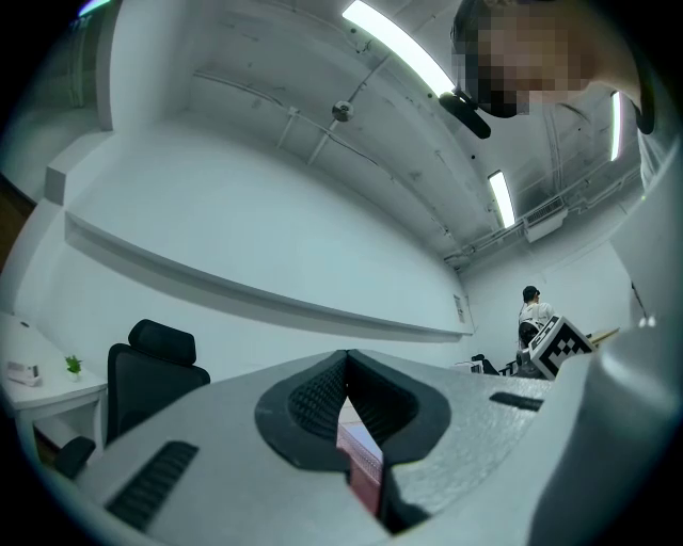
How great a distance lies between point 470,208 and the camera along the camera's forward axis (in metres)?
2.385

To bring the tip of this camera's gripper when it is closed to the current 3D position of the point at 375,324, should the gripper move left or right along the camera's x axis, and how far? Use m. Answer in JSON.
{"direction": "right", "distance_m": 0.305}

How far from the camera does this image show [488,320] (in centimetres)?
281.4

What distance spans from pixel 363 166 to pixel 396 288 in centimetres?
153.5

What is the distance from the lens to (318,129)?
1.405m

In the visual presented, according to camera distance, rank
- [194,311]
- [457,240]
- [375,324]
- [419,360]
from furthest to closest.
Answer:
1. [457,240]
2. [419,360]
3. [375,324]
4. [194,311]

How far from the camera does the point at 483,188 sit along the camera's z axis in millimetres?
1868

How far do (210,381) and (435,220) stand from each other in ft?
10.093

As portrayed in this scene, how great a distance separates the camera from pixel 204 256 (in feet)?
2.490

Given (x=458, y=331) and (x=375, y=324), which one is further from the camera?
(x=458, y=331)

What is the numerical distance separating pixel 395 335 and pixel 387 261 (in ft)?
2.734

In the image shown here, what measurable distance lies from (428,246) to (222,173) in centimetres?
335.3

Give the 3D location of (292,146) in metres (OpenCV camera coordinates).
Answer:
(-0.586, -1.459, 1.558)

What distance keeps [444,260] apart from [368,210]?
240.8 centimetres

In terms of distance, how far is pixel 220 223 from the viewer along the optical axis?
0.883m

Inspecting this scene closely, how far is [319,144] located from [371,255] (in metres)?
1.350

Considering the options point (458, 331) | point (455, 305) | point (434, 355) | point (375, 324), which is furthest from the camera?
point (455, 305)

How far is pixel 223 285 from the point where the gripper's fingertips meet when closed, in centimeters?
105.1

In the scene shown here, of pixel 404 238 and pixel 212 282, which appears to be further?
pixel 404 238

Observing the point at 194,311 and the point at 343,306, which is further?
the point at 343,306

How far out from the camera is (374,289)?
1493mm

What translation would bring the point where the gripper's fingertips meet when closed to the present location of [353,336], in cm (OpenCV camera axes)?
(8.3, 50.8, 120.9)

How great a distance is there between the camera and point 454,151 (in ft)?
5.013

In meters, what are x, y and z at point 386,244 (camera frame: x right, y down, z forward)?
(0.552, -0.336, 1.980)

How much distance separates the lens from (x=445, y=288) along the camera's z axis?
2.700 metres

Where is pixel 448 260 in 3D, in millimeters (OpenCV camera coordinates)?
(2443, -243, 3335)

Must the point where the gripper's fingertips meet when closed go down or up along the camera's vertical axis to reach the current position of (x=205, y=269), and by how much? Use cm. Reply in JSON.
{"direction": "up", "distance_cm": 6.4}
